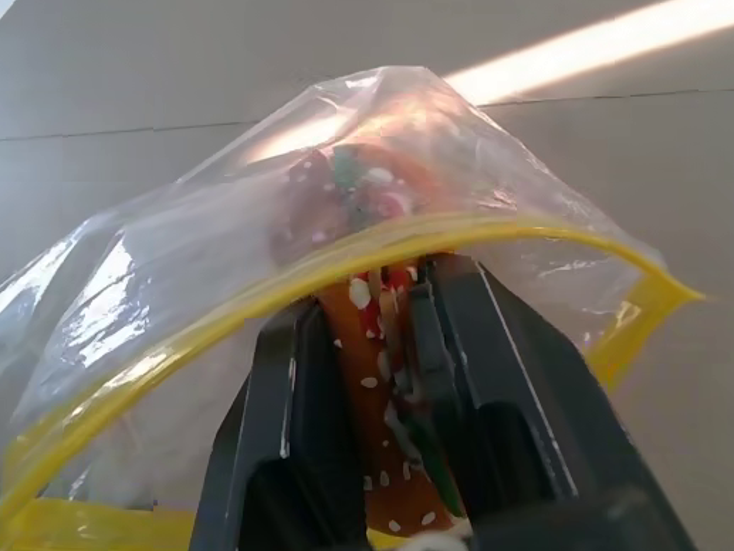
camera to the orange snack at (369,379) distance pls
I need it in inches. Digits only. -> 3.2
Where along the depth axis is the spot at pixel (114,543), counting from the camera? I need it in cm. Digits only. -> 10.5
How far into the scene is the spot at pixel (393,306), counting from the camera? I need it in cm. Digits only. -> 8.0
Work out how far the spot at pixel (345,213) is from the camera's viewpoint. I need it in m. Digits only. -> 0.093
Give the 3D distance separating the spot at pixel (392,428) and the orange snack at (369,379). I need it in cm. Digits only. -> 0.8
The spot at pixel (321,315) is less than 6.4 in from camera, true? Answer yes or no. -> yes
